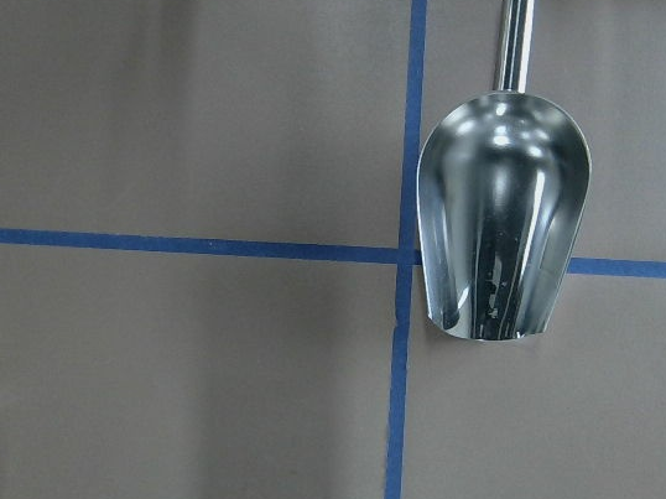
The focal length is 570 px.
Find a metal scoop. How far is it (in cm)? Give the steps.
Location: (503, 221)
Endpoints: (426, 141), (586, 141)
Apparent span = 586 - 426 = 160 px
Real span ≈ 8.8 cm
Distance from the camera = focal length · real span / apparent span = 570 · 8.8 / 160 = 31.4 cm
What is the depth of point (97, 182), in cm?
38.1
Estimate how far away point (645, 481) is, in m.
0.347
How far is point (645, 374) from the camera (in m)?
0.352
